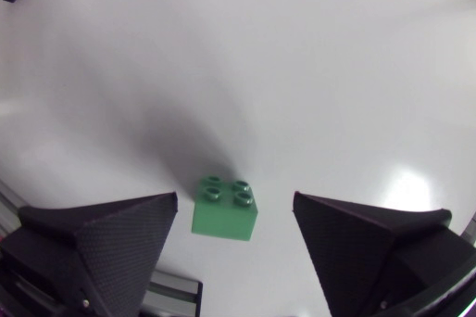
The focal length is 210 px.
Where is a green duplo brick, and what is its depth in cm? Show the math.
Location: (224, 208)
Opposite edges: (194, 203), (256, 213)
Size in the image = √((256 − 194)² + (213 − 203)²) = 63 px
Physical size ≈ 3.0 cm
Depth = focal length × physical size ÷ size in the image = 210 × 3.0 ÷ 63 = 10.0 cm
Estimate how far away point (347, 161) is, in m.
0.132
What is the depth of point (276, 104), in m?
0.120
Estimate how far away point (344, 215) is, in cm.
6.1
